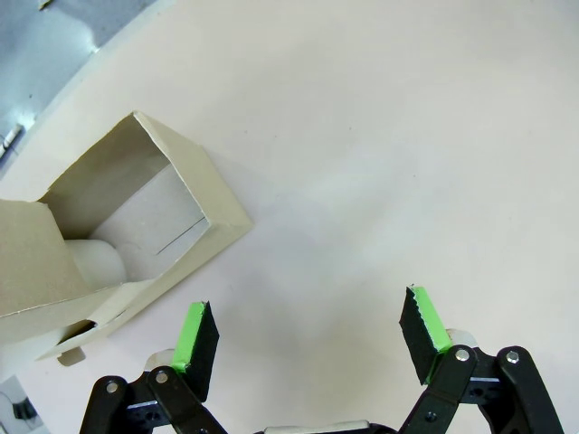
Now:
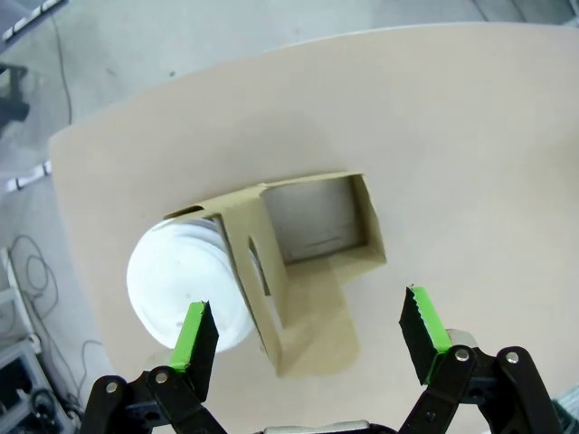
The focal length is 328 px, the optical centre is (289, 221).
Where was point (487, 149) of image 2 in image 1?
[376, 34]
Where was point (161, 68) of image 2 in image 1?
hidden
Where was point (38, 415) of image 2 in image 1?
out of view
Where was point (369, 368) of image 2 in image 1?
[343, 408]
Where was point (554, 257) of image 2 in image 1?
[561, 132]
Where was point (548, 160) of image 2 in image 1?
[476, 14]
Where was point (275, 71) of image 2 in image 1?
[102, 85]
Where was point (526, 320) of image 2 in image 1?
[569, 243]
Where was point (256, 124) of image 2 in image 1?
hidden
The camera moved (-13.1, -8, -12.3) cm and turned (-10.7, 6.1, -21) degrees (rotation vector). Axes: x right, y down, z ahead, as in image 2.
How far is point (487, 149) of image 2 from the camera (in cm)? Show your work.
In image 1: (376, 34)
Lens distortion: too large to triangulate
Estimated depth ≈ 34.3 cm
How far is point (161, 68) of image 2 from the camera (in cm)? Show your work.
In image 1: hidden, so can't triangulate
Estimated depth ≈ 122.8 cm
